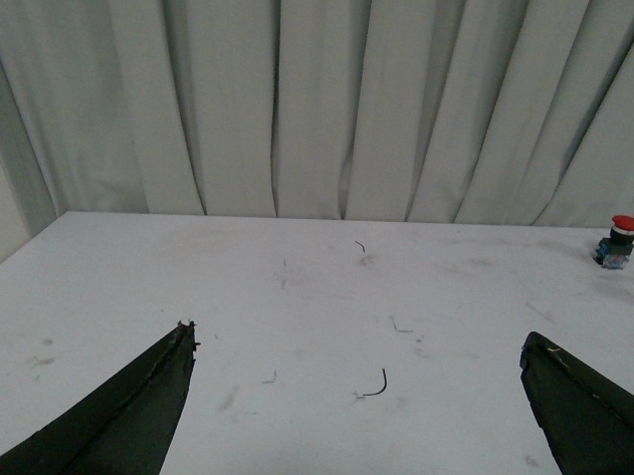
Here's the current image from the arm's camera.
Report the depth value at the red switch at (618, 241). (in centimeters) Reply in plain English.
Seen from the camera, the red switch at (618, 241) lies at a depth of 58.4 cm.
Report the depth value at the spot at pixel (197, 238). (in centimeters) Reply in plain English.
Seen from the camera, the spot at pixel (197, 238) lies at a depth of 63.7 cm.
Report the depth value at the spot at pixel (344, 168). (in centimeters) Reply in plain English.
Seen from the camera, the spot at pixel (344, 168) lies at a depth of 64.6 cm.
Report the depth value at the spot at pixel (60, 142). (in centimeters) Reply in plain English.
Seen from the camera, the spot at pixel (60, 142) lies at a depth of 62.1 cm.
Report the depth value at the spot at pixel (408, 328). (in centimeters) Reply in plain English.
Seen from the camera, the spot at pixel (408, 328) lies at a depth of 47.7 cm.
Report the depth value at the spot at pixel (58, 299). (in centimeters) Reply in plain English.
Seen from the camera, the spot at pixel (58, 299) lies at a depth of 50.3 cm.
